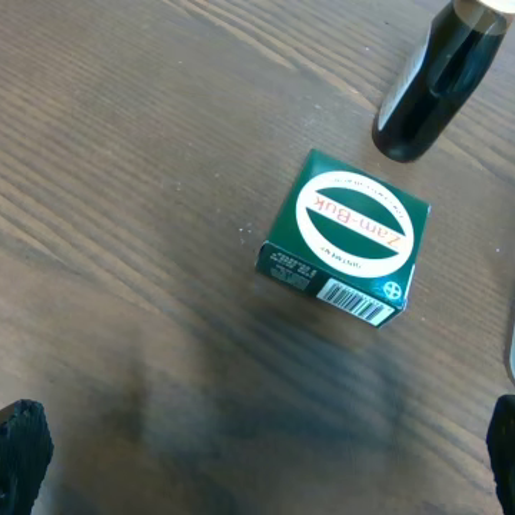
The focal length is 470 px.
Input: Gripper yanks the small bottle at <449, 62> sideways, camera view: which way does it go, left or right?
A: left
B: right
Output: A
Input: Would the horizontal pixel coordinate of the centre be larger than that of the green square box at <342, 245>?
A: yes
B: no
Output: B
